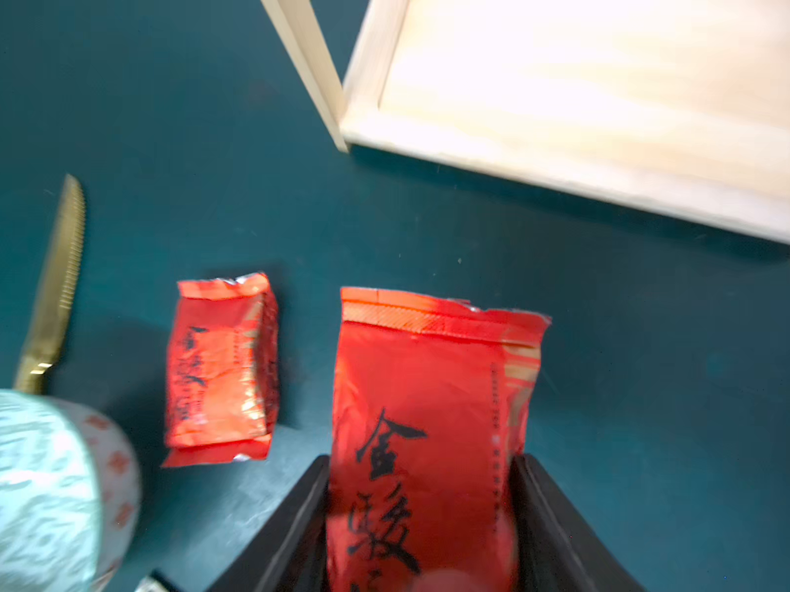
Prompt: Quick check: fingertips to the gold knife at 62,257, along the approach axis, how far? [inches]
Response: 5.8 in

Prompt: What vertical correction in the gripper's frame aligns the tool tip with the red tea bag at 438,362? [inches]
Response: 1.3 in up

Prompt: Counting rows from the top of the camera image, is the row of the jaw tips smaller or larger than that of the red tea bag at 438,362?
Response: larger

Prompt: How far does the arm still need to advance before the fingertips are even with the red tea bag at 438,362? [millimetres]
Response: 5 mm

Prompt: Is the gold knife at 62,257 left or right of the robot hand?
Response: left

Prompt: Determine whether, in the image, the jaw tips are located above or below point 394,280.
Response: below

